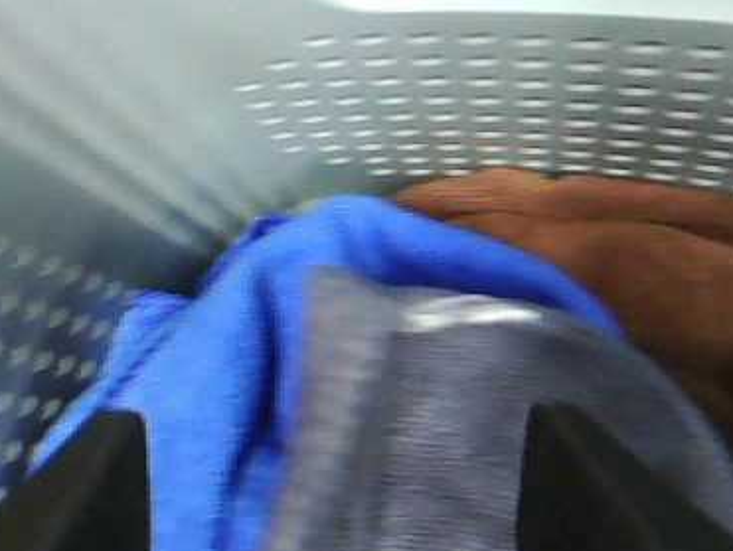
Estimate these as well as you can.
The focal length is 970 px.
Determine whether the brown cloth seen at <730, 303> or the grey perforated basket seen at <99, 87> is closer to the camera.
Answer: grey perforated basket
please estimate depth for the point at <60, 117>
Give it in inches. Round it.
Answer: 7
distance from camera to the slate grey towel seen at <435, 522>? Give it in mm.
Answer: 194
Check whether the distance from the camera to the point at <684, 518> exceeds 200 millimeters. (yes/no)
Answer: no
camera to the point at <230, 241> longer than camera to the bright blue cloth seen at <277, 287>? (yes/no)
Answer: yes
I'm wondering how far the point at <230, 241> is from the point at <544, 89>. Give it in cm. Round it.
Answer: 10
